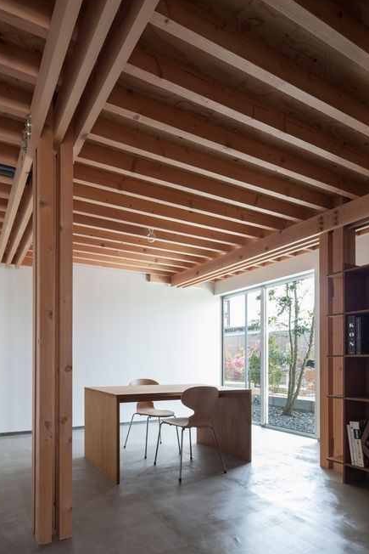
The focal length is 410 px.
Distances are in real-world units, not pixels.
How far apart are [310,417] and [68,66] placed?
18.3ft

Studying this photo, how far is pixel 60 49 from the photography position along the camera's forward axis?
1.95 meters

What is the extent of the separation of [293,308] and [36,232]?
4.84 meters

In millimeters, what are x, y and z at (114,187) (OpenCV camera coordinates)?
(-656, -834, 3833)

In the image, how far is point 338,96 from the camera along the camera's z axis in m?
2.66

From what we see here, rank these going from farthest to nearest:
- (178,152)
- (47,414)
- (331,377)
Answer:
(331,377), (178,152), (47,414)

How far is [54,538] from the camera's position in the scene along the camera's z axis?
8.42 ft

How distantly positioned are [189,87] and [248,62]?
0.39m

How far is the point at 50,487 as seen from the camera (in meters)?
2.52

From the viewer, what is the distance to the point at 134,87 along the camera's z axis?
105 inches

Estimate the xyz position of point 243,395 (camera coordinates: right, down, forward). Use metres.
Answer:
(0.67, 1.34, 4.67)

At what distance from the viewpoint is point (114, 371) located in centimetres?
706

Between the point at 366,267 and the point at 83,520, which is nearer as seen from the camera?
the point at 83,520

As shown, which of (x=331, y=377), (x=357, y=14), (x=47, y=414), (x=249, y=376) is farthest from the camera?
(x=249, y=376)

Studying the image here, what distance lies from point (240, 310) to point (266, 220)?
10.5 feet

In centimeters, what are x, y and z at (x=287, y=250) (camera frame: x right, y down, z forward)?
(137, -36, 550)

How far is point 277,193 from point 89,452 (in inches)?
133

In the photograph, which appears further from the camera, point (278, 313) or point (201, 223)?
point (278, 313)

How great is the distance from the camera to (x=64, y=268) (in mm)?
2746

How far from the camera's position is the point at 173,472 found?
13.4 feet

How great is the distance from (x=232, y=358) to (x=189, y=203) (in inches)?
173

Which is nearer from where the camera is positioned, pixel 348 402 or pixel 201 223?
pixel 348 402

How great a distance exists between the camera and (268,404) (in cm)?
687
